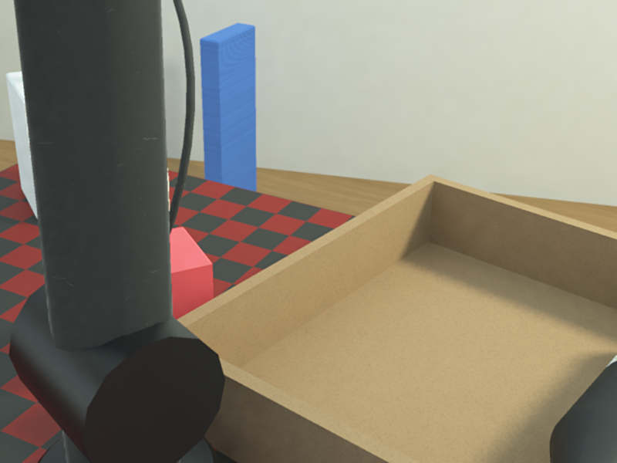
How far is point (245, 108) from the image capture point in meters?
2.864

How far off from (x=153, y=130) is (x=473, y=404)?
384 mm

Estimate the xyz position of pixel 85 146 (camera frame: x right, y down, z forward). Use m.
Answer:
(-0.116, -0.044, 0.474)

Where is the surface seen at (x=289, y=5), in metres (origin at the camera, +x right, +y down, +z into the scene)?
(-0.063, -0.751, 3.025)

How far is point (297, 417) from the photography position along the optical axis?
2.021ft

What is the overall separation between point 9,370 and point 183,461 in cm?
22.5

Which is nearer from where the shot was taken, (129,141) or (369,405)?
(129,141)

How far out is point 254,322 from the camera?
77.7 cm

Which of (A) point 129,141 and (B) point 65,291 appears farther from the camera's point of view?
(B) point 65,291

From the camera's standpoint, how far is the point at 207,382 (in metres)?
0.564

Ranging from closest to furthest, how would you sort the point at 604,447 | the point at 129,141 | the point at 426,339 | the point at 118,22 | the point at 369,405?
the point at 118,22 → the point at 129,141 → the point at 604,447 → the point at 369,405 → the point at 426,339

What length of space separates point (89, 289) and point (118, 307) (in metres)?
0.020

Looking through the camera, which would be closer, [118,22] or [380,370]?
[118,22]

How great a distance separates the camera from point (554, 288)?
0.908m

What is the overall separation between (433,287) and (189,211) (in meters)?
0.310

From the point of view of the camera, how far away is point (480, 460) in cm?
68.3

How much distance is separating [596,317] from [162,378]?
48.2 centimetres

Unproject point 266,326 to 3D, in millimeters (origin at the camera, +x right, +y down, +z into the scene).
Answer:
(-37, 83, 793)

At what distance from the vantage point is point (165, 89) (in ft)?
10.710

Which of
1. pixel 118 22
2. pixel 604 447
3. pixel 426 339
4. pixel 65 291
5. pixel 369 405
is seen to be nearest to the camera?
pixel 118 22

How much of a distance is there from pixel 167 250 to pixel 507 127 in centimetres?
264.3

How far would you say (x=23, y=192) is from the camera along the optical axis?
42.79 inches

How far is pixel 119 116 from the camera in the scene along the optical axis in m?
0.472
